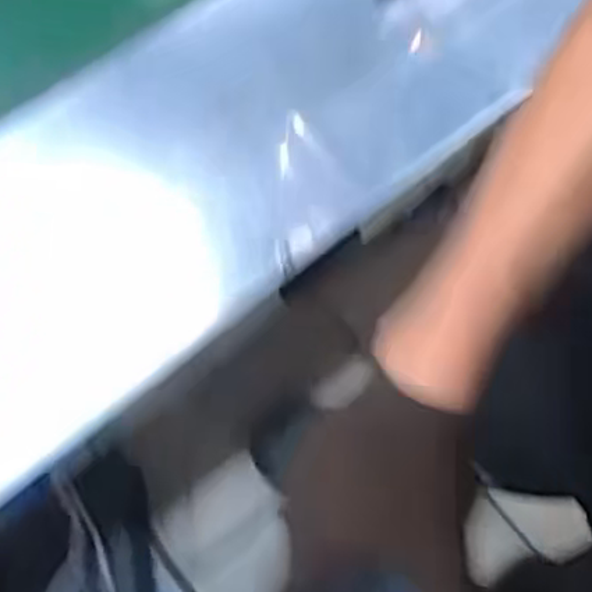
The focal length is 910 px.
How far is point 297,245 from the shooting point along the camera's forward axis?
0.67m

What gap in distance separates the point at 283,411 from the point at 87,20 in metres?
0.67

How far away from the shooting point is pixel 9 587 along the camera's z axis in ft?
3.54

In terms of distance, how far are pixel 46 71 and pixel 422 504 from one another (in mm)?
720

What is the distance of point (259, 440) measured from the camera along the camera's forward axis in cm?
138.8

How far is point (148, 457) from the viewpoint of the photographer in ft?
4.42

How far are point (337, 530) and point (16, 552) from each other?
30.45 inches

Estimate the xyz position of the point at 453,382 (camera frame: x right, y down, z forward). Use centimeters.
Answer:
(6.6, 3.5, 40.8)

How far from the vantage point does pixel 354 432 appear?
1.422 ft

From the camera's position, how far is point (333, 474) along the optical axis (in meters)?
0.43

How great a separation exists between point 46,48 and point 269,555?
75.4 cm

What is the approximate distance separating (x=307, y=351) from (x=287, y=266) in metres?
0.72

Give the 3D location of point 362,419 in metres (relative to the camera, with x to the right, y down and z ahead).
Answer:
(0.029, 0.054, 0.435)

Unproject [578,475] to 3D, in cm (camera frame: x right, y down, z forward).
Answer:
(13.2, 8.2, 46.5)

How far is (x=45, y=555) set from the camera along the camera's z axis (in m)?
1.10

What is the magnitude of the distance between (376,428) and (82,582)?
0.75 meters

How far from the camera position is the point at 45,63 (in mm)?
962

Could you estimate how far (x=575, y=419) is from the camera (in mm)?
472
